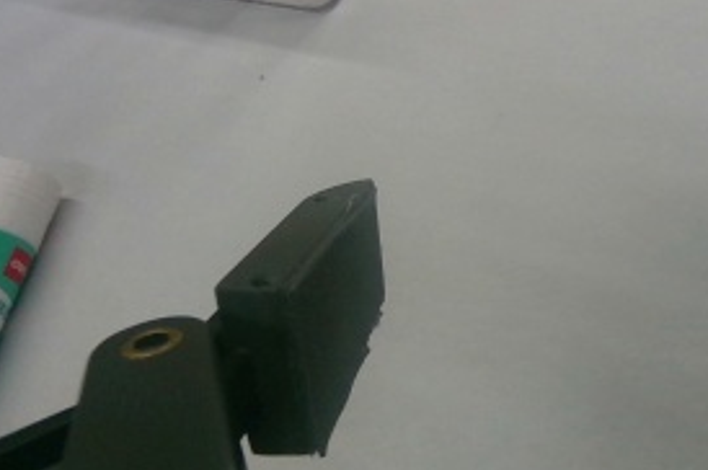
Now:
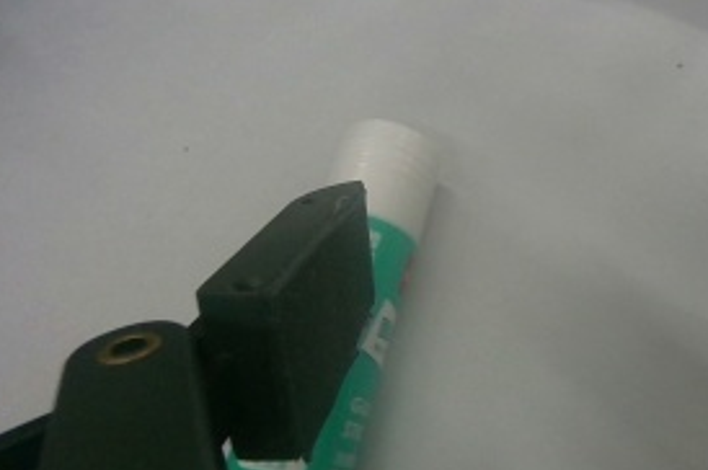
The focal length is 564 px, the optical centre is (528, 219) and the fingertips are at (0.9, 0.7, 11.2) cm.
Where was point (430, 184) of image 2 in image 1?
[46, 199]
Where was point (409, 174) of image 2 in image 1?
[20, 194]
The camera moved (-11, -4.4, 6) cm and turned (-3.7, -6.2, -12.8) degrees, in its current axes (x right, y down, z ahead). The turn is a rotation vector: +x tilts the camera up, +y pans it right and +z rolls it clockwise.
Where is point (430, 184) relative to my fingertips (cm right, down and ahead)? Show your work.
Match in image 1: (46, 199)
Lens distortion: small
Without the rotation = (46, 199) rotated by (3.7, 6.2, 12.8) degrees = (157, 73)
Disparity in x = 157 - 430 = -273 px
Pixels from centre = 157 - 528 = -371 px
Depth = (focal length * move right - pixels from centre * move ahead) / disparity = (564 * (-11) - (-371) * 6) / (-273) = (-6204 - (-2226)) / (-273) = -3978 / (-273) = 14.6 cm
Right of the camera = (x - centre x) * depth / focal length = (430 - 528) * 14.6 / 564 = -2.5 cm
Down from the camera = (y - centre y) * depth / focal length = (184 - 219) * 14.6 / 564 = -0.9 cm
From the fingertips = (right, down, depth) - fingertips = (-2.5, -0.9, 14.6) - (0.9, 0.7, 11.2) = (-3.4, -1.6, 3.4) cm
Would the fingertips close on that exact spot? no
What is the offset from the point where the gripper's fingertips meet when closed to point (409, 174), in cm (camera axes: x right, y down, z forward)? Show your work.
Match in image 1: (20, 194)
Lens distortion: small
Without the rotation = (20, 194) rotated by (3.7, 6.2, 12.8) degrees = (136, 64)
Disparity in x = 136 - 409 = -273 px
Pixels from centre = 136 - 528 = -392 px
Depth = (focal length * move right - pixels from centre * move ahead) / disparity = (564 * (-11) - (-392) * 6) / (-273) = (-6204 - (-2352)) / (-273) = -3852 / (-273) = 14.1 cm
Right of the camera = (x - centre x) * depth / focal length = (409 - 528) * 14.1 / 564 = -3.0 cm
Down from the camera = (y - centre y) * depth / focal length = (174 - 219) * 14.1 / 564 = -1.1 cm
From the fingertips = (right, down, depth) - fingertips = (-3.0, -1.1, 14.1) - (0.9, 0.7, 11.2) = (-3.9, -1.8, 2.9) cm
Would the fingertips close on that exact spot? no
